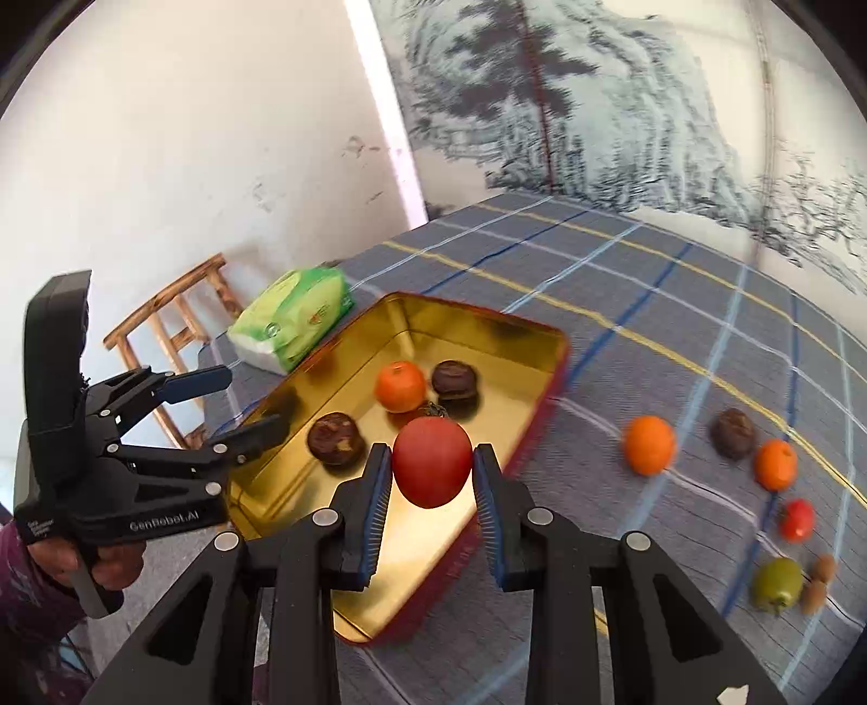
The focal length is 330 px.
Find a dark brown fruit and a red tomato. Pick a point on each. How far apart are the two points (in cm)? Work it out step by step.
Dark brown fruit: at (335, 441), depth ≈ 22.8 cm
Red tomato: at (432, 456), depth ≈ 11.2 cm
Gap across the image ≈ 7.2 cm
Depth gap = 22.8 - 11.2 = 11.6 cm
Straight-line distance = √(gap across the image² + depth gap²) = √(7.2² + 11.6²) = 13.7 cm
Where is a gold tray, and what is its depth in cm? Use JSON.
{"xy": [519, 358], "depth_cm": 27.2}
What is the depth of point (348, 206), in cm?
97.6
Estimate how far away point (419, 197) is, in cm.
103.0
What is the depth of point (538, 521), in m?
0.072
